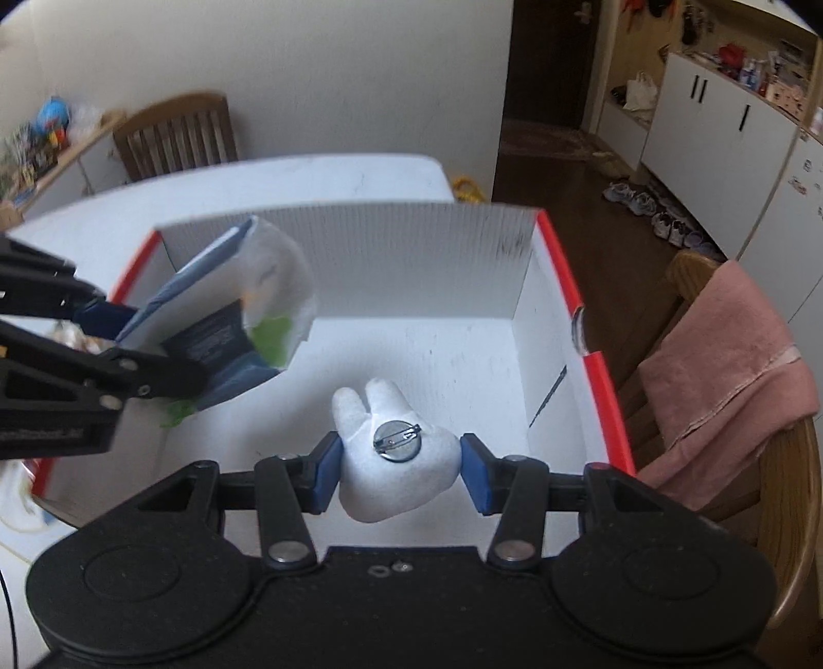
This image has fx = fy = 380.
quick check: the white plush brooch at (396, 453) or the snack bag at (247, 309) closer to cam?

The white plush brooch is closer.

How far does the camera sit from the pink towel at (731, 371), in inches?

11.8 in, roughly.

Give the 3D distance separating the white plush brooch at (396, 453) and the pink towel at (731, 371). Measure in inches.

Approximately 15.5 in.

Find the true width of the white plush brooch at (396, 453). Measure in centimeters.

I'd estimate 4.1 cm.

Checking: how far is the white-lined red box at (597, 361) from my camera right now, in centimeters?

15.8 cm or so.

